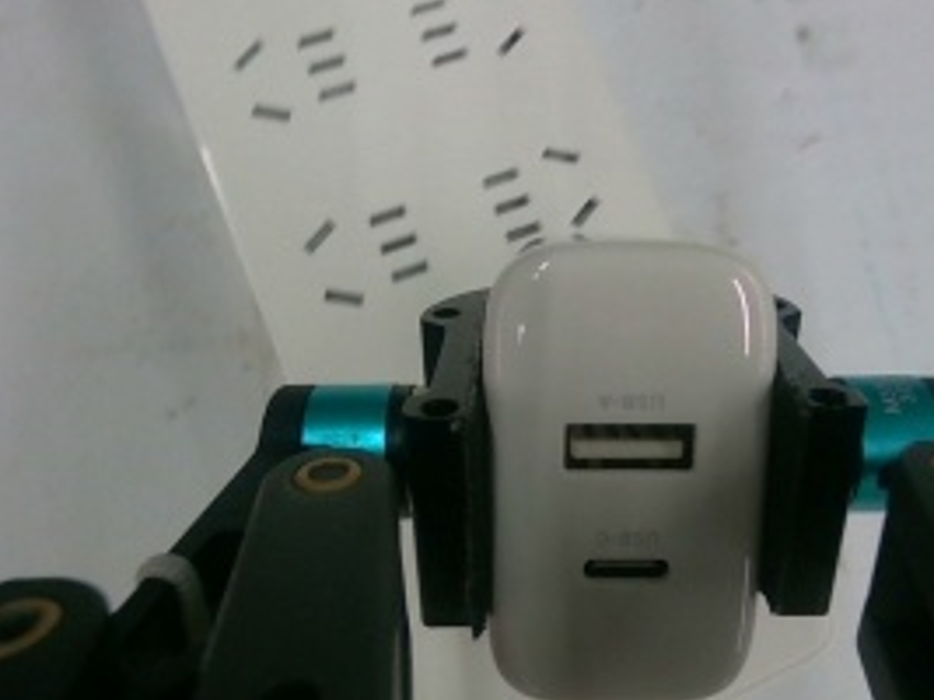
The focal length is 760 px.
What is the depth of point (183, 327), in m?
0.175
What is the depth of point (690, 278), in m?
0.092
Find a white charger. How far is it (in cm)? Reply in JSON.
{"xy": [631, 330], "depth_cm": 9.2}
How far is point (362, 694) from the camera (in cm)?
5.2
